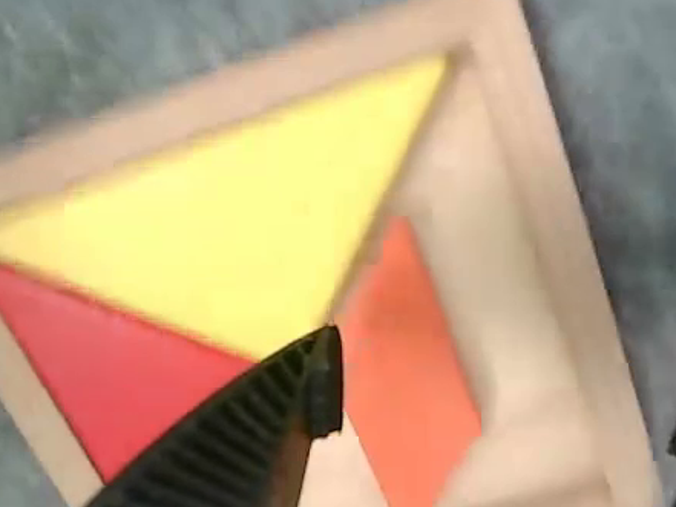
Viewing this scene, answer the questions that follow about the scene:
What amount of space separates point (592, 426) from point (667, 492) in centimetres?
2.5

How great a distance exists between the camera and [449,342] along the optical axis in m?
0.149

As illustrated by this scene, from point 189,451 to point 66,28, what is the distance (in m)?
0.087

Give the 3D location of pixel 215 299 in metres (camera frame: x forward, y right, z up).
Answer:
(0.144, -0.025, -0.009)

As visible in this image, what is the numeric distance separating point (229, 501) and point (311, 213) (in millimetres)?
61

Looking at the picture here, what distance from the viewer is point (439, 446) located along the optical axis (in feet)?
0.515

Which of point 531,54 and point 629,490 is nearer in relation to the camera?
point 531,54

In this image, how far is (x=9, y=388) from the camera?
0.155 m

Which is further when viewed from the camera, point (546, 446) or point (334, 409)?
point (546, 446)

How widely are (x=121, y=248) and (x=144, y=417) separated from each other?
0.038m

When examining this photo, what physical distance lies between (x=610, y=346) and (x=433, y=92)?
66 mm

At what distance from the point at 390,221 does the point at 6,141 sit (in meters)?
0.080

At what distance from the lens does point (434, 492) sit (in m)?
0.161

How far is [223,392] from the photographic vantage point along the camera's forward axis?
0.353 feet

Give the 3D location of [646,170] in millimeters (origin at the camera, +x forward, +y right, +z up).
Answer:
(134, 60, 16)

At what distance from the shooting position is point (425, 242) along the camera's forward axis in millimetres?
144

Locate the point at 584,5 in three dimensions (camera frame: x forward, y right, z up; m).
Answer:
(0.124, 0.045, 0.045)

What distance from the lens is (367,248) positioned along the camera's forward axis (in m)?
0.142

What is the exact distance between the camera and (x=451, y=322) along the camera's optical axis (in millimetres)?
149

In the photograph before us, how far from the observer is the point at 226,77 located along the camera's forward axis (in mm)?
128
